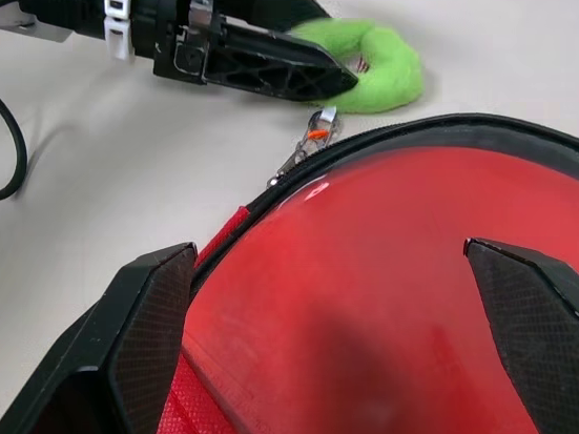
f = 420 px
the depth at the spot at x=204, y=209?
The depth is 20.7 centimeters.
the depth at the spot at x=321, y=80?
The depth is 21.4 centimeters.
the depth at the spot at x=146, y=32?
The depth is 19.0 centimeters.
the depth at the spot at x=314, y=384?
The depth is 12.9 centimeters.
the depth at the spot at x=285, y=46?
The depth is 20.2 centimeters.
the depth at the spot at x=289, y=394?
The depth is 12.8 centimeters.
